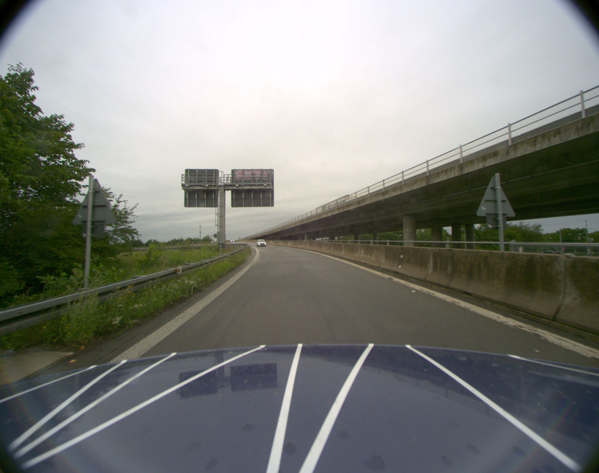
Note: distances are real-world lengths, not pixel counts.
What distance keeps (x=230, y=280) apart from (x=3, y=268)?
5624 mm

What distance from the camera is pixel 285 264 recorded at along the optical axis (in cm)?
1339

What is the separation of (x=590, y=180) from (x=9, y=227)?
71.8 ft

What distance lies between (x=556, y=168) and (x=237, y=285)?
663 inches

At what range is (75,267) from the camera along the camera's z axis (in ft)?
18.6

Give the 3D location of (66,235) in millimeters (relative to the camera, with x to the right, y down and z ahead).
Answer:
(-5873, -82, 5268)

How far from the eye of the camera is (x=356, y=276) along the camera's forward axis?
30.0 feet

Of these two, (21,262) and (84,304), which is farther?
(21,262)

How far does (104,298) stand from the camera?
3.97 meters

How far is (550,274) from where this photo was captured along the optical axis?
3329mm

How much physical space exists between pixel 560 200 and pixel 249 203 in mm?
26704

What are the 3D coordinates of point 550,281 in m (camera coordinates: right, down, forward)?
(3.97, 0.68, 3.33)

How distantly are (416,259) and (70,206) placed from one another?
11.5m

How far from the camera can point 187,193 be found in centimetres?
2330

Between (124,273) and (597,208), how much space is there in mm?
36086

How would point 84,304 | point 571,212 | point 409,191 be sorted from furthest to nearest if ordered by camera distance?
point 571,212, point 409,191, point 84,304

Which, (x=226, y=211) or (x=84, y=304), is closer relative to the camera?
(x=84, y=304)

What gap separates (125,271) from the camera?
8.49 metres

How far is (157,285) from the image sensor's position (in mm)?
5571

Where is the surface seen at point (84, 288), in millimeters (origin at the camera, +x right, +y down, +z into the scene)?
(-4524, 1044, 4406)

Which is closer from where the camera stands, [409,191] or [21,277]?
[21,277]

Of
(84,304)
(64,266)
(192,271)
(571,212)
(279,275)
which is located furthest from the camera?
(571,212)

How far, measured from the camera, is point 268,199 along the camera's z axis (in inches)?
927
